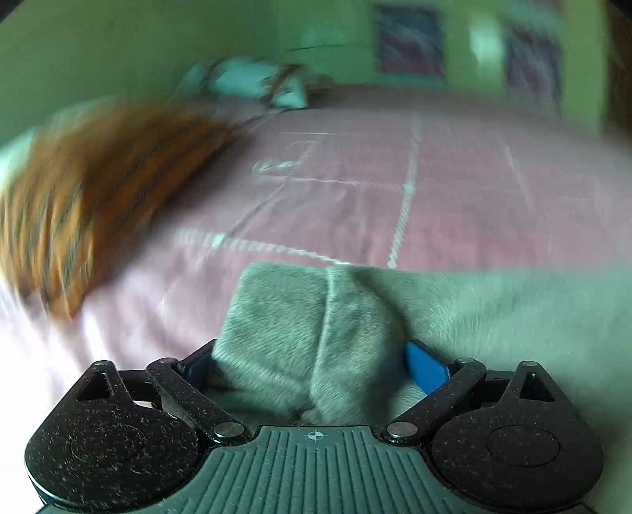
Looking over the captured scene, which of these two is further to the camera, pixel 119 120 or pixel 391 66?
pixel 391 66

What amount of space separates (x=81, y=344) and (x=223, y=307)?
0.125 metres

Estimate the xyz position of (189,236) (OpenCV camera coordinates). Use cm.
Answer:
(-12.4, -3.3, 26.9)

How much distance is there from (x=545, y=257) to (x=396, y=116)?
0.471 meters

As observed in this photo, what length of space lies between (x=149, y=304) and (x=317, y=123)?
1.522ft

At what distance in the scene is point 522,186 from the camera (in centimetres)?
31.5

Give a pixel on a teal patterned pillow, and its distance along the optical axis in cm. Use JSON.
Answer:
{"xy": [253, 79], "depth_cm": 63.5}

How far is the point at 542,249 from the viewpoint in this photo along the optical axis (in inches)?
8.64

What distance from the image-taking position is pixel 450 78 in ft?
4.516

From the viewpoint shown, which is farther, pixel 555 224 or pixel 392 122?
pixel 392 122

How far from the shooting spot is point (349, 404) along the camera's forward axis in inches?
4.46

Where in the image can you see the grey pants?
(284,316)

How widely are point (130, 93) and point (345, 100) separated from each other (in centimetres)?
64.7

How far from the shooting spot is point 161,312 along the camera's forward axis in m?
0.198

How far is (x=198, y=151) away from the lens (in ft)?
1.225

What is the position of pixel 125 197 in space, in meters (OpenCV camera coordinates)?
(-0.203, -0.077, 0.261)

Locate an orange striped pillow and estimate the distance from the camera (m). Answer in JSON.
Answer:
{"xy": [79, 198], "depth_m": 0.213}

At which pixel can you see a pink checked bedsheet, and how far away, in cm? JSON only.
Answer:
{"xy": [454, 206], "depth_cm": 27.9}

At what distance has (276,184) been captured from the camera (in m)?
0.337

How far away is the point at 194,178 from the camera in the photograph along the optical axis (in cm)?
37.9
